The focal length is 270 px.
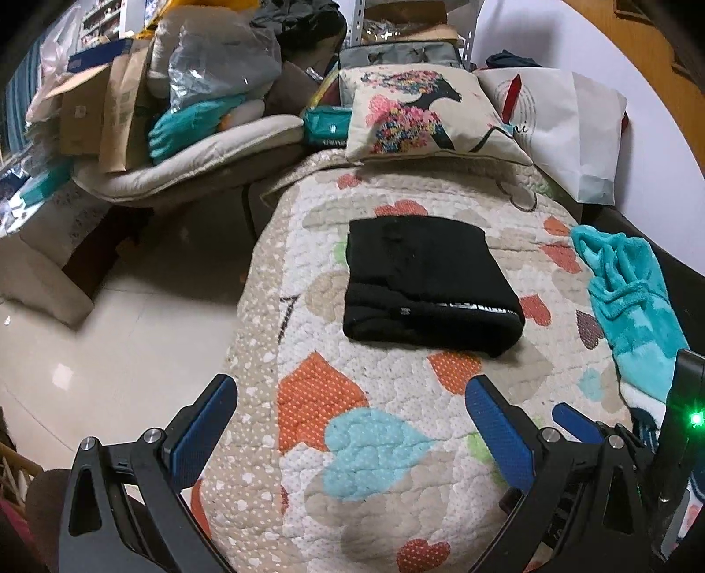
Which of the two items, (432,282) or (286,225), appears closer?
(432,282)

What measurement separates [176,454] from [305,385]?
193 mm

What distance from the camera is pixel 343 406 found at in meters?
0.23

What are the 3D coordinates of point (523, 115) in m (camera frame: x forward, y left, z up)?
(0.465, -0.431, 0.457)

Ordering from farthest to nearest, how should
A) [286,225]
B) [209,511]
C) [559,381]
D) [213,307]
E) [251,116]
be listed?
[213,307]
[251,116]
[286,225]
[559,381]
[209,511]

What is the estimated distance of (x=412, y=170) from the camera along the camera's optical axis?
1.597 ft

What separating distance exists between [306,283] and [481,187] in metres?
0.42

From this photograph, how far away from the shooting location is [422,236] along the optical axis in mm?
307

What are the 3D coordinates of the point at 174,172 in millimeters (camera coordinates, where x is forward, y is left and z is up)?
(437, 373, 264)

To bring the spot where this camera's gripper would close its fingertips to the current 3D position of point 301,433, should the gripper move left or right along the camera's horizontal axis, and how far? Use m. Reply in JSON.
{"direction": "left", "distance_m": 0.045}

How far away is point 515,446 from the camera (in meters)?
0.07

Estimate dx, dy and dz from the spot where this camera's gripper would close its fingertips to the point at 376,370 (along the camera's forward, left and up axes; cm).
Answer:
(12.6, -2.5, -3.6)

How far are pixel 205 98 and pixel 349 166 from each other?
0.38m

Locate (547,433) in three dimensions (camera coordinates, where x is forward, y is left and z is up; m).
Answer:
(0.062, -0.063, -0.044)

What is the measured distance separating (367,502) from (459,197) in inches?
20.14

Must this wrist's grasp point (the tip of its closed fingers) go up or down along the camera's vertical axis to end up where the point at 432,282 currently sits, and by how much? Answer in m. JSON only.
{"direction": "up", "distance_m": 0.049}

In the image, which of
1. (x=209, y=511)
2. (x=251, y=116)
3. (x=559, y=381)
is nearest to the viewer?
(x=209, y=511)

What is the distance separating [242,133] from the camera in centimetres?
43.9

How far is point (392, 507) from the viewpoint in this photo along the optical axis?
17.3cm

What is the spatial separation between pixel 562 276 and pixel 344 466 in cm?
44.8

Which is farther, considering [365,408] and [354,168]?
[354,168]

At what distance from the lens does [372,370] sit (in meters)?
0.26

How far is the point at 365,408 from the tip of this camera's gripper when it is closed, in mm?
122

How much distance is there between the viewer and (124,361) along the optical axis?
22.75 inches

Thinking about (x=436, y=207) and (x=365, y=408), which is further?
(x=436, y=207)

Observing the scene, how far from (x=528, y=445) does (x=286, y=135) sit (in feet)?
1.93

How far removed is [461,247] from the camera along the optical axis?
30.3 centimetres
